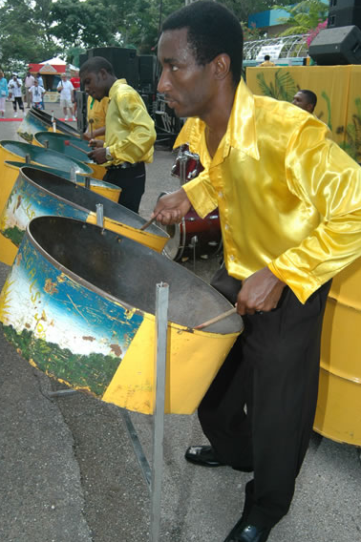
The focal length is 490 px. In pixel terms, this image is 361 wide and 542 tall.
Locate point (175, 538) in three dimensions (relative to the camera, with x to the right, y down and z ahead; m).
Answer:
(-0.01, 0.76, 1.41)

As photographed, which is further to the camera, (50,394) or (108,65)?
(108,65)

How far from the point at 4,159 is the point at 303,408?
1803mm

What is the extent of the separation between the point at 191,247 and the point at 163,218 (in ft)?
6.31

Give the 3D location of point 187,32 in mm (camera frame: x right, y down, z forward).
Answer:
(15, -490, 1010)

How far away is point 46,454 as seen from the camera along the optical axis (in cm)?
172

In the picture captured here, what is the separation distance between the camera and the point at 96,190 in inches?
91.0

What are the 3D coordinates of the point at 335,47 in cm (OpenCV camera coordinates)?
(127, -183, 402)

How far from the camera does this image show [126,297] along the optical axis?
1.43m

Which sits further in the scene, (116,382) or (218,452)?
(218,452)

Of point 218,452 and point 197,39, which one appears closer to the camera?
point 197,39

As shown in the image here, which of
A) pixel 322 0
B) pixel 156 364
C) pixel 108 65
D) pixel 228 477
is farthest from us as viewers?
pixel 322 0

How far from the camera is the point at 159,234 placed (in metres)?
1.77

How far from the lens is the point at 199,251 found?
346cm

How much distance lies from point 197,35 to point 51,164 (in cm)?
201

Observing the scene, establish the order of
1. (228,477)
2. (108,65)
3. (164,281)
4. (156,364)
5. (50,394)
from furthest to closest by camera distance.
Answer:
1. (108,65)
2. (50,394)
3. (228,477)
4. (164,281)
5. (156,364)

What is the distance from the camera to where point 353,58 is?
4056 mm

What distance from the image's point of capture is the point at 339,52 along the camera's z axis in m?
4.01

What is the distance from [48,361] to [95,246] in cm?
48

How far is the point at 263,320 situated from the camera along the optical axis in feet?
3.79

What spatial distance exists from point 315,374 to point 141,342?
55cm

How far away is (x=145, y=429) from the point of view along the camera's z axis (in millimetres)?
1872

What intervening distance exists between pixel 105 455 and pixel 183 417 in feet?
1.29
